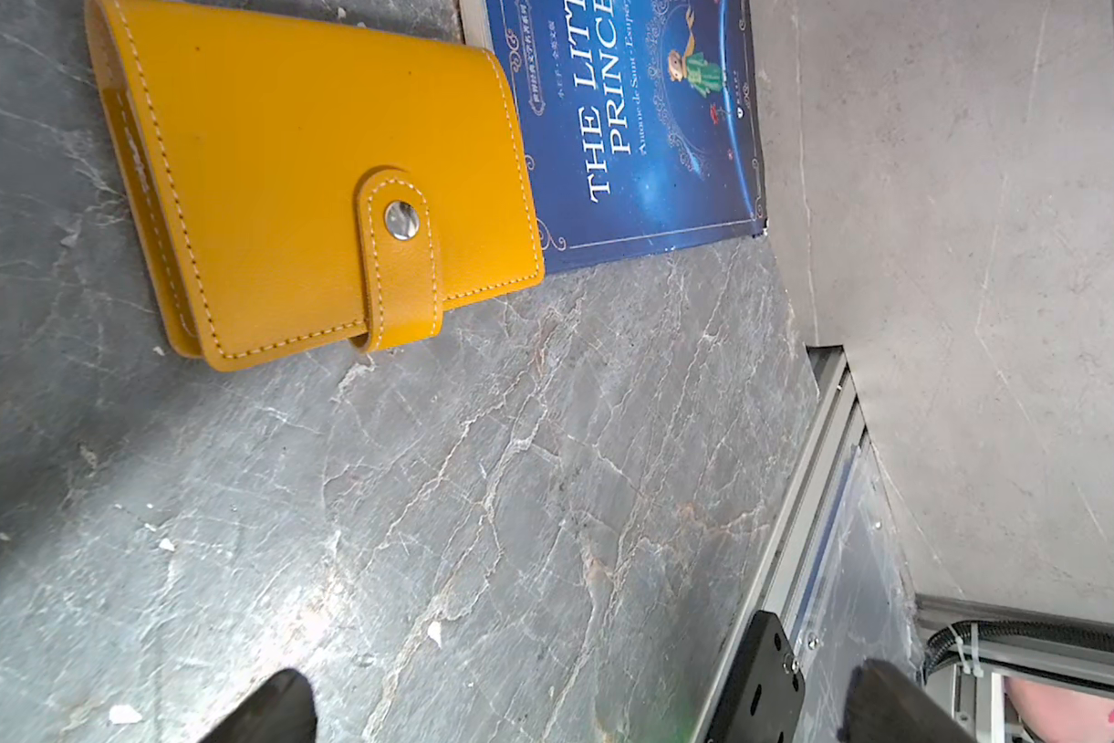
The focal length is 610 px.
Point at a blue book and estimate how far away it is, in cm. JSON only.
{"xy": [608, 5], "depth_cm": 25.9}
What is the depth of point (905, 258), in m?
0.424
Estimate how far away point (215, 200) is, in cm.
13.6
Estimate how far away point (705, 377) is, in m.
0.326
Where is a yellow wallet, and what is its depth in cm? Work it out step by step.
Pixel: (322, 156)
Edge pixels: (126, 189), (517, 121)
Apparent span = sqrt((517 - 126)^2 + (189 - 121)^2) = 397 px
True span ≈ 10.8 cm
Depth = focal length * true span / apparent span = 610 * 10.8 / 397 = 16.6 cm
